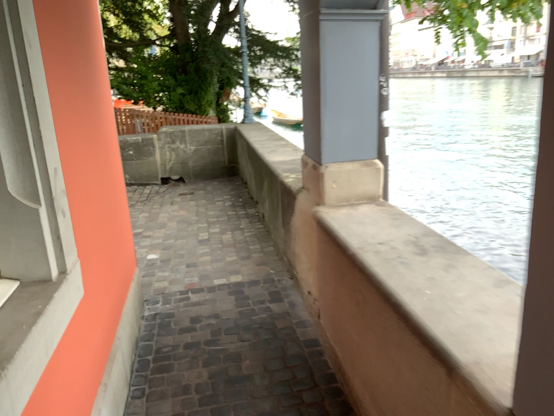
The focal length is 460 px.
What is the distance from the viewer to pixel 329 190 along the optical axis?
2.50 m

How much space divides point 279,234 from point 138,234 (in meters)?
1.67

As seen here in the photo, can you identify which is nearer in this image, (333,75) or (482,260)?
(482,260)

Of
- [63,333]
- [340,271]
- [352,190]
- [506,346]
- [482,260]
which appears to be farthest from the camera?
[352,190]

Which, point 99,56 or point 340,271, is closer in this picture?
point 340,271

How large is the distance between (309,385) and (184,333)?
0.83 meters

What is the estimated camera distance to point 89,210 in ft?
6.13

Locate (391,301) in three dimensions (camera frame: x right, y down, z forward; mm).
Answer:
(370, 287, 1438)

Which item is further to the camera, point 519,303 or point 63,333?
point 63,333

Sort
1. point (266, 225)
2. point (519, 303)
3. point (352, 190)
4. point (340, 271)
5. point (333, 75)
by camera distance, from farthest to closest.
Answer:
point (266, 225) > point (352, 190) > point (333, 75) > point (340, 271) > point (519, 303)

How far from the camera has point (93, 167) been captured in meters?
2.02

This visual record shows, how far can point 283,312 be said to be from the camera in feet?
9.14

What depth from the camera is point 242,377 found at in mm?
2199

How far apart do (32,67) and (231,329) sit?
172 centimetres

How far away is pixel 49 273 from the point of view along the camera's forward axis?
1.49 metres

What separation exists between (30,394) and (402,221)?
1.62 meters

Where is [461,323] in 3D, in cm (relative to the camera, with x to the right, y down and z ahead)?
(52, 31, 127)

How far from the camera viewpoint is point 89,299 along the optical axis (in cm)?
174

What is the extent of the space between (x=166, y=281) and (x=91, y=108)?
156 cm

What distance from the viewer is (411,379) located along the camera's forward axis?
131 cm

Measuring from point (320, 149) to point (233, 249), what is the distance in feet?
5.41

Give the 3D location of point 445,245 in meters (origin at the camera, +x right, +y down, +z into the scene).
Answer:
(0.69, 0.15, 1.85)

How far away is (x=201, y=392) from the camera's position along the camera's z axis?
2.11 m
